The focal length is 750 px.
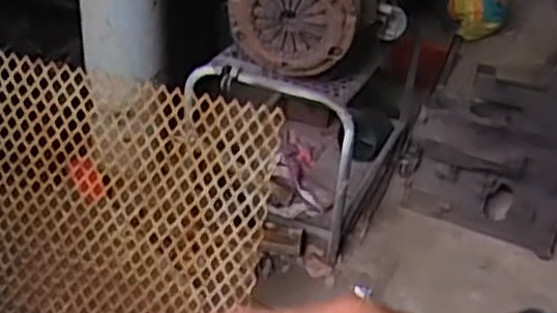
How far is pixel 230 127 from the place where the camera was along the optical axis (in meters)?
1.594

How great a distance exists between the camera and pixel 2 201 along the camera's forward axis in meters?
1.734

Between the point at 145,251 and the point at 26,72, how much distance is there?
1.558ft

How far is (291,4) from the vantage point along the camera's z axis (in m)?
1.686

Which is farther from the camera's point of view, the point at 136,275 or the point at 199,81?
the point at 199,81

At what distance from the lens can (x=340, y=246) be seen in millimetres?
2024

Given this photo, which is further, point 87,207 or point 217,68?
point 217,68

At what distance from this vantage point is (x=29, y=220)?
67.77 inches

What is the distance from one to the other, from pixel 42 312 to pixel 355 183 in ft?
3.153

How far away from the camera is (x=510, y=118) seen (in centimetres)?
206.8

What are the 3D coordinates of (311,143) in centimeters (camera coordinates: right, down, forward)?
(10.5, -4.2, 242.6)

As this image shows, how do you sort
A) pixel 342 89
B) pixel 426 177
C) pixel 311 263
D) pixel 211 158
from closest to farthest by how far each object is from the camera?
1. pixel 211 158
2. pixel 342 89
3. pixel 311 263
4. pixel 426 177

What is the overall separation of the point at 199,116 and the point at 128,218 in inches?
11.18

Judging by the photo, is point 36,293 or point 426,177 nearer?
point 36,293

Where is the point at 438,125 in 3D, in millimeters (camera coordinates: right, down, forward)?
(460, -88, 2153)

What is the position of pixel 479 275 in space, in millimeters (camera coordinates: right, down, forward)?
(551, 323, 2065)

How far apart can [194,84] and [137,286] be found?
534mm

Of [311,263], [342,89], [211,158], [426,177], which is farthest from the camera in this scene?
[426,177]

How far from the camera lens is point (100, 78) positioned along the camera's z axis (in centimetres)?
161.7

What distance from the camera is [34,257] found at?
5.694 ft

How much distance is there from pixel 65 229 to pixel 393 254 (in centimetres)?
88.7

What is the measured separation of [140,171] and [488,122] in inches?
40.09

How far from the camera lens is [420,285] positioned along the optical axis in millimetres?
2008
